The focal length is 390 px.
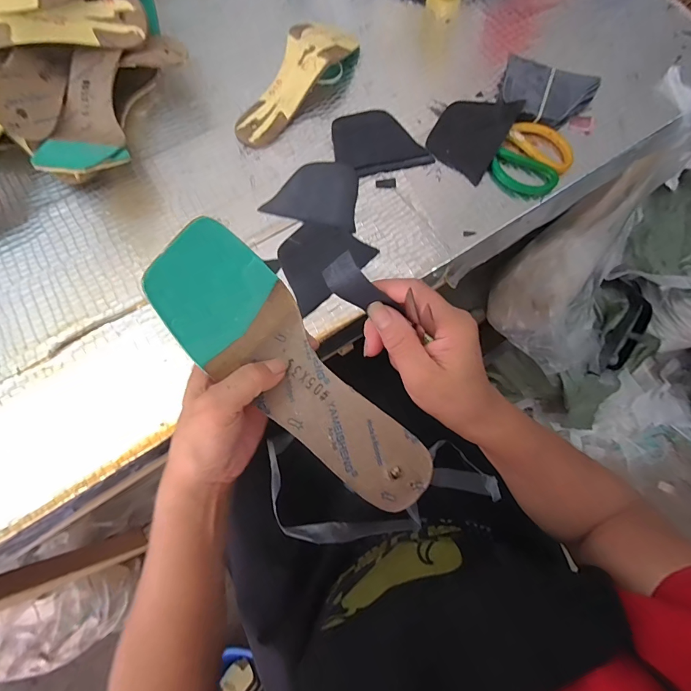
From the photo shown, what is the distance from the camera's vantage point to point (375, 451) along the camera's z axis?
10.82 inches

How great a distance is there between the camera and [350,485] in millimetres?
270

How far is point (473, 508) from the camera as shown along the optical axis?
1.567 ft

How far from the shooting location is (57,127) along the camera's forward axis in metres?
0.449

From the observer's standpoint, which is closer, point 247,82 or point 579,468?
point 579,468

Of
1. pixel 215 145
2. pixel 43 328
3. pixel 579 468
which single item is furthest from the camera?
pixel 215 145

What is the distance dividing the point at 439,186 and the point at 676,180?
666mm

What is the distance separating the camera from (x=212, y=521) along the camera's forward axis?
289 mm

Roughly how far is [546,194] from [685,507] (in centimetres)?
109.8

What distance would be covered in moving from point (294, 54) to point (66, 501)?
0.573m

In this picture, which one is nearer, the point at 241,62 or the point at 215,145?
the point at 215,145

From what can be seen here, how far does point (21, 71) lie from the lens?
427 mm

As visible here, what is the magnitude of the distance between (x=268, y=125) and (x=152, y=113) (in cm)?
16.1

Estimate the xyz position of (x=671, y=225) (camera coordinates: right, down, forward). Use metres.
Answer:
(0.683, -0.251, 0.809)

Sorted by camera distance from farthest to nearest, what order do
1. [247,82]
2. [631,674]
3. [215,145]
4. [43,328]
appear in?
1. [247,82]
2. [215,145]
3. [43,328]
4. [631,674]

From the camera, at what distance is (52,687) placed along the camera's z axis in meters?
0.981

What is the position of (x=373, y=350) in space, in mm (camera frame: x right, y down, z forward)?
(21, 4, 295)

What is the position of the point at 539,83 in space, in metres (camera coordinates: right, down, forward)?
(0.252, -0.340, 0.499)

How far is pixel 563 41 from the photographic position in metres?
0.559

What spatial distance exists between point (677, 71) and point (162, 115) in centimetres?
69.1

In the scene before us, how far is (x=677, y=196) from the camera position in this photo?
805mm

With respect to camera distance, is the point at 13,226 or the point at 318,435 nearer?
the point at 318,435

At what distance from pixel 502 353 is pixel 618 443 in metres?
0.432
